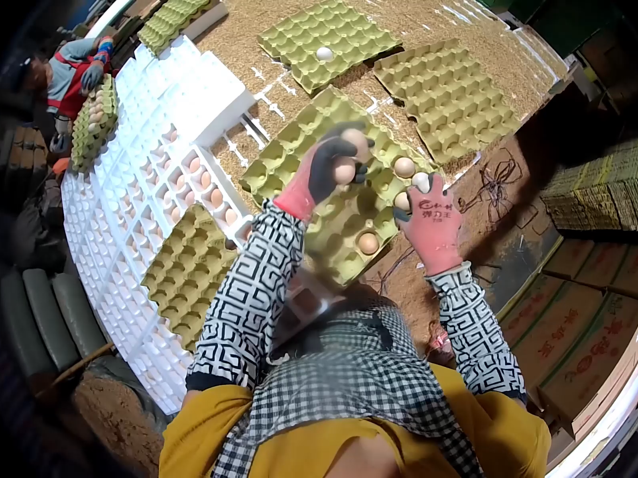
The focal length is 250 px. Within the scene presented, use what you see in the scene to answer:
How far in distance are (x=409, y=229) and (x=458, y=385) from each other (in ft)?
0.772

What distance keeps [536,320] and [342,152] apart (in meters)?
1.400

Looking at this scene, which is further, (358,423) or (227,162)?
(227,162)

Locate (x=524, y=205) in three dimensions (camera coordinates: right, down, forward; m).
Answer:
(1.297, -0.224, 1.132)

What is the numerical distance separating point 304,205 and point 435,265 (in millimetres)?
203

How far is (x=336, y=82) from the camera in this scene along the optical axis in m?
0.494

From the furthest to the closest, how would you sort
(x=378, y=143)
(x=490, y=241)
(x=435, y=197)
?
(x=490, y=241), (x=378, y=143), (x=435, y=197)

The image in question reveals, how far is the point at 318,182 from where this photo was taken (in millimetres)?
323

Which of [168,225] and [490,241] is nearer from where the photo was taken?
[168,225]

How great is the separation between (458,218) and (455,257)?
0.202 ft

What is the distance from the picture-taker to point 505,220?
3.807 feet

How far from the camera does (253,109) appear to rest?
53.1 cm

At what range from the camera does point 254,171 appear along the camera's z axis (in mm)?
461

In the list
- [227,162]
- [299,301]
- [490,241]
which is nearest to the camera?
[299,301]

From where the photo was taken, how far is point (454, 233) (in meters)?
0.325

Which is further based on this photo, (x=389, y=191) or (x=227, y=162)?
(x=227, y=162)

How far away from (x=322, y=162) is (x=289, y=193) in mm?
60

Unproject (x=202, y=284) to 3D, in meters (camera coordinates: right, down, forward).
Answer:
(-0.245, 0.093, 0.462)

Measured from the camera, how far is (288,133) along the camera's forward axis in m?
0.445

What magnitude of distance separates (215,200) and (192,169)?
103mm

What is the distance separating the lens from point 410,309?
1265 millimetres

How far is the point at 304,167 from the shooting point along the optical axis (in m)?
0.310

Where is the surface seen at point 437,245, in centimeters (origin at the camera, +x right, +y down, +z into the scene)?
(16.6, 0.8, 31.7)
